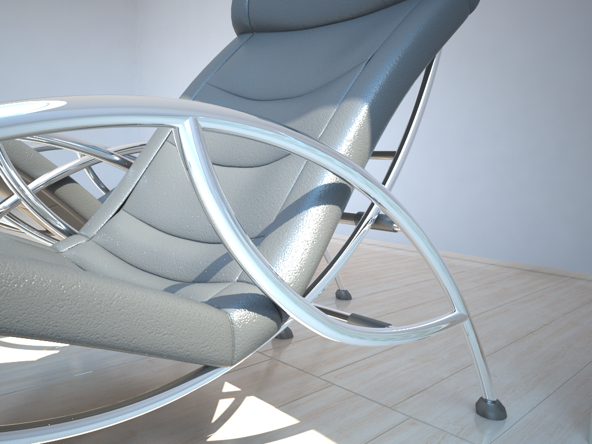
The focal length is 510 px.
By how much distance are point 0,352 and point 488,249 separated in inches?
115

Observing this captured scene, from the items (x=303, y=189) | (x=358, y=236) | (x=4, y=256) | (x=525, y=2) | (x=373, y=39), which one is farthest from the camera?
(x=525, y=2)

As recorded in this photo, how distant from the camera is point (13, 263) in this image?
1.63 ft

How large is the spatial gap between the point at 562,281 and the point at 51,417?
2781 millimetres

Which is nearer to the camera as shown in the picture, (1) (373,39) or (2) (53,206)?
(1) (373,39)

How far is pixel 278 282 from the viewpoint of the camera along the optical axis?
69cm

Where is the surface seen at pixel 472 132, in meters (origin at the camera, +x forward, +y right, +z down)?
(3.52, 1.21, -0.61)

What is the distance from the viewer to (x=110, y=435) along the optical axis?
3.68ft

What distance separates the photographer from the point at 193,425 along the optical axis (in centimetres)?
118

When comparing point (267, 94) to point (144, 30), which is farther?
point (144, 30)

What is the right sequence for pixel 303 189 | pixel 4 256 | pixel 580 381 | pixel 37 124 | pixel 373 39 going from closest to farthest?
pixel 37 124, pixel 4 256, pixel 303 189, pixel 373 39, pixel 580 381

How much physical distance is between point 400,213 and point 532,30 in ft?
9.58

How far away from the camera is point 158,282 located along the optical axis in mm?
923

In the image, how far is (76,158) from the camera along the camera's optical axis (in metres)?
6.24

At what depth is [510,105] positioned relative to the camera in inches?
131

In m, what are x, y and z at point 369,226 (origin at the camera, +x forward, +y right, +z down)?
(0.93, 0.13, 0.01)

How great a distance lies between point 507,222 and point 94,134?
503cm

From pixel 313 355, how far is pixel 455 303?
2.25ft

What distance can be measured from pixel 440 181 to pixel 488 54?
2.97ft

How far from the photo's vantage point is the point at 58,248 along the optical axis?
114 centimetres

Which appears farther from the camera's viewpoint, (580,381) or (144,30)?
(144,30)

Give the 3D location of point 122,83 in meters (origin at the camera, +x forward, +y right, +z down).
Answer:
(6.55, -2.22, -1.77)

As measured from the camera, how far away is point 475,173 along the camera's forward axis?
11.5 ft
